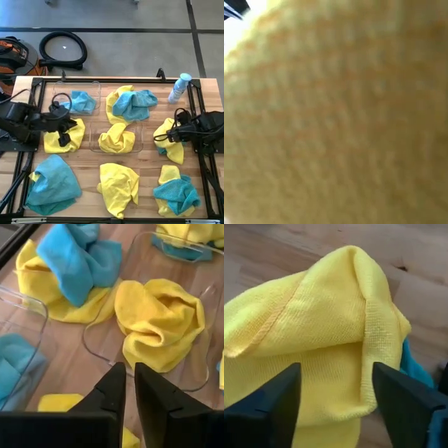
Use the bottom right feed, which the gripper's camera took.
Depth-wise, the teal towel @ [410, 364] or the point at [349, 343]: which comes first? point at [349, 343]
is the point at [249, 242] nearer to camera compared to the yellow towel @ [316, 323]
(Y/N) N
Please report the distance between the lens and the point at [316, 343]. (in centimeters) 14.0
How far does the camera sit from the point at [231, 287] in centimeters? 21.6
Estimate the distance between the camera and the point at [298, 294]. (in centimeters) 13.9
